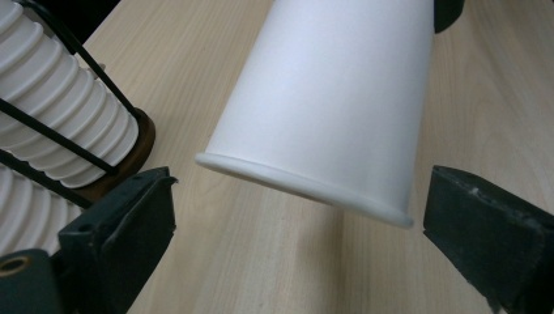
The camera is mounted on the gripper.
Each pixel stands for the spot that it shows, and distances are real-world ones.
pixel (309, 156) to pixel (395, 51) dist ... 3.6 cm
range delta pixel (549, 138) minus pixel (395, 51) ... 9.1 cm
pixel (204, 187) distance from lens ... 21.5 cm
distance from camera to pixel (309, 156) ... 6.6 cm
front-most of pixel (439, 271), pixel (47, 202) ... pixel (439, 271)
